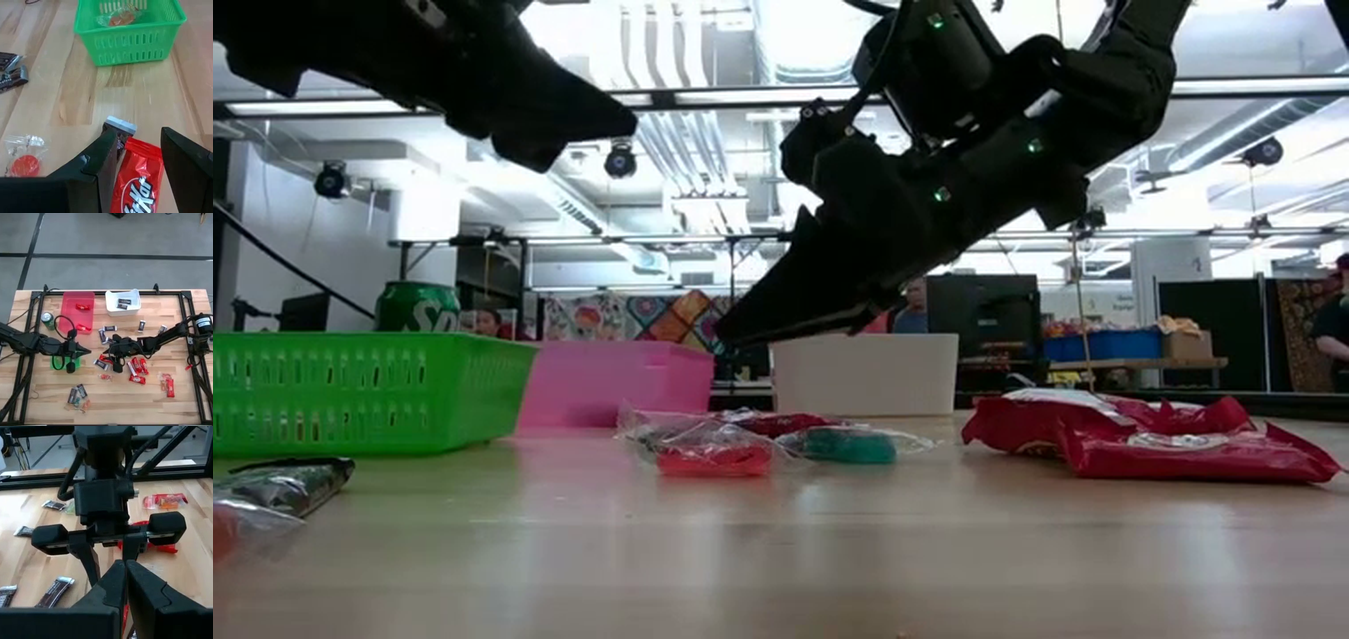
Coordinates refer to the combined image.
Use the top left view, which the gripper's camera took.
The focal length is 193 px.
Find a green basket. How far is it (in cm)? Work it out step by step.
Position in the image: (129, 26)
Edge pixels: (75, 33), (177, 33)
Size in the image = 177 − 75 = 102 px
Real size ≈ 10.3 cm
Distance from the camera = focal length × real size / size in the image = 193 × 10.3 / 102 = 19.5 cm
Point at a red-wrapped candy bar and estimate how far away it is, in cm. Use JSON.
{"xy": [137, 177], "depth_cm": 13.9}
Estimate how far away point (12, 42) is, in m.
0.288
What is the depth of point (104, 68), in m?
0.235
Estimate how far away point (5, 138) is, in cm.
18.1
